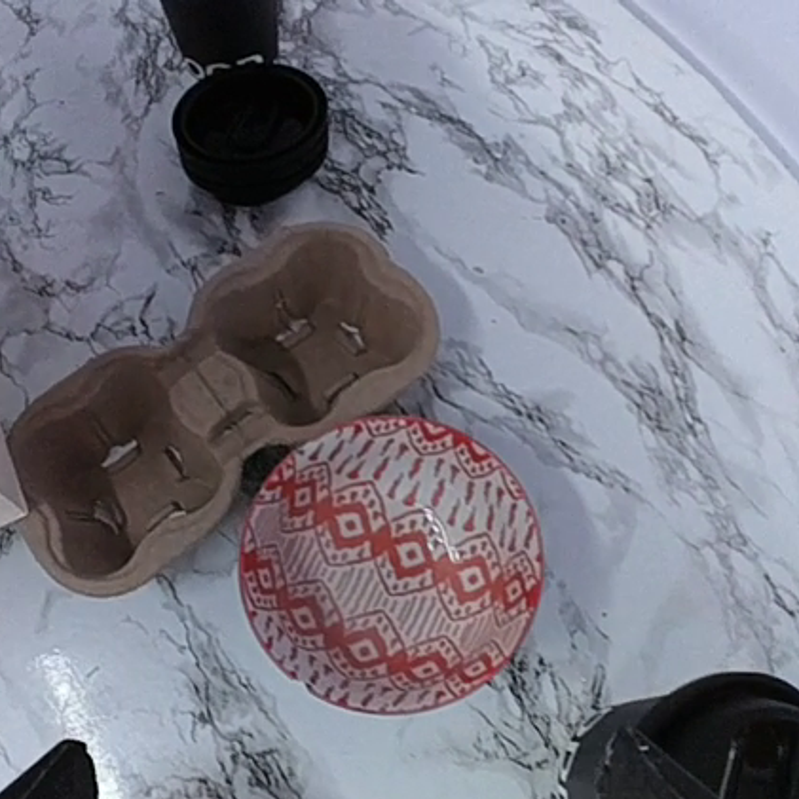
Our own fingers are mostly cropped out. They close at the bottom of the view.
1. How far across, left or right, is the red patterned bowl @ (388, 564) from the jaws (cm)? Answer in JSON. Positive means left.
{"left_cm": -2.0}
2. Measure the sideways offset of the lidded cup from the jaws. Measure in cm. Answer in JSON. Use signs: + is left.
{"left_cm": -11.2}
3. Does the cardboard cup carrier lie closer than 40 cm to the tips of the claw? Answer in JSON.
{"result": true}
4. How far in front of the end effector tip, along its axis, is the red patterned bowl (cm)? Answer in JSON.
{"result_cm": 17.9}
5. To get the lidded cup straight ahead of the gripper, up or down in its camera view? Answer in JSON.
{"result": "down"}
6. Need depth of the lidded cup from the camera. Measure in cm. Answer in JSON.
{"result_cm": 15.8}
